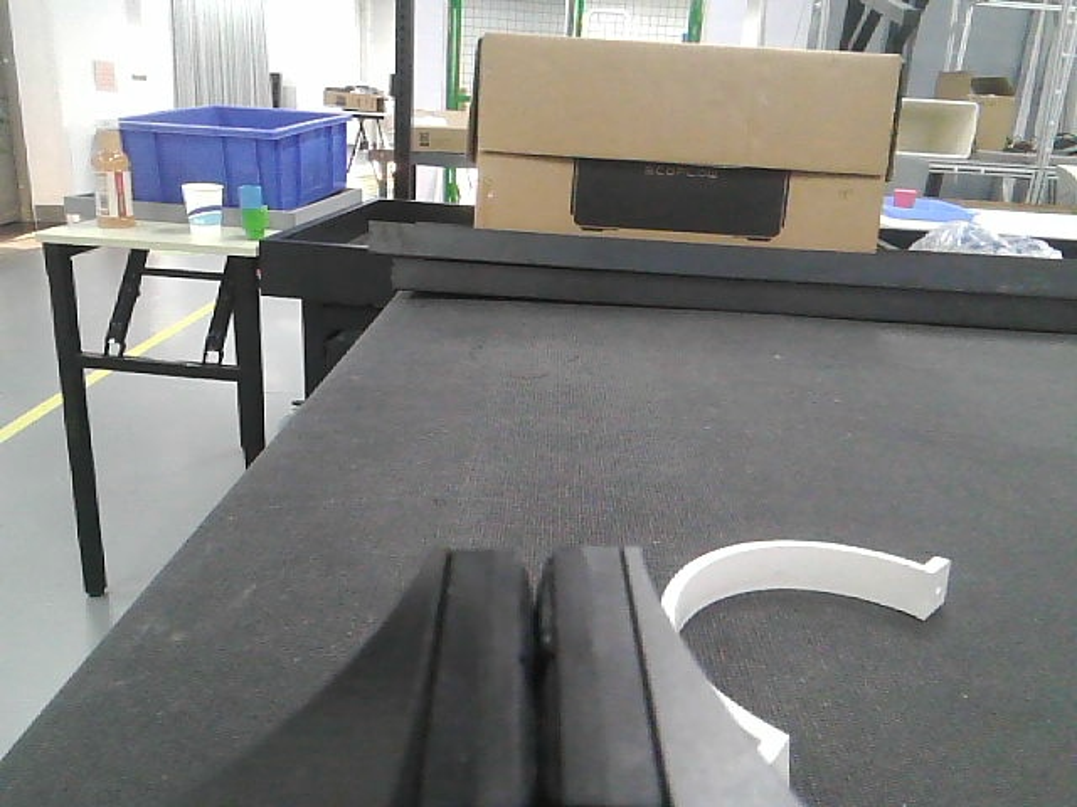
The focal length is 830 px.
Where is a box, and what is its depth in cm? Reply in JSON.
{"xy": [673, 135], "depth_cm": 93.6}
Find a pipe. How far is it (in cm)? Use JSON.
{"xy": [808, 565], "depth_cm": 42.4}
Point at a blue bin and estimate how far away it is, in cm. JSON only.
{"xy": [236, 152], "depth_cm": 150.8}
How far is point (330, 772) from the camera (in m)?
0.070
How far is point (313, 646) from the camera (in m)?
0.369
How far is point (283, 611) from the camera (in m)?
0.393
